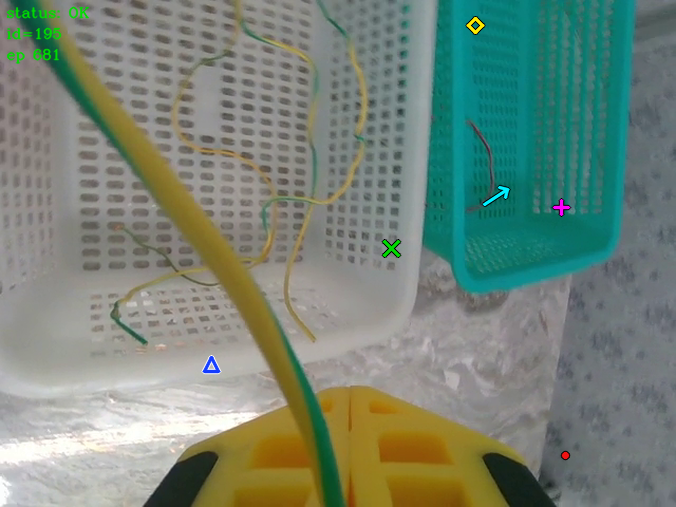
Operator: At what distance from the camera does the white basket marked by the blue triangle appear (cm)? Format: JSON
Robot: {"answer_cm": 23.9}
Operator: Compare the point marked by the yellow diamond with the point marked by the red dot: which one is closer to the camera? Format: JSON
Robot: {"answer": "point marked by the yellow diamond"}
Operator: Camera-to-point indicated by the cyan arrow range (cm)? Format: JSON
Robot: {"answer_cm": 51.2}
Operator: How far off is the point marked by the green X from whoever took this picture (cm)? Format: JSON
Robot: {"answer_cm": 31.8}
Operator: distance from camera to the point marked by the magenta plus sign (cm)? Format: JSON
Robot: {"answer_cm": 49.8}
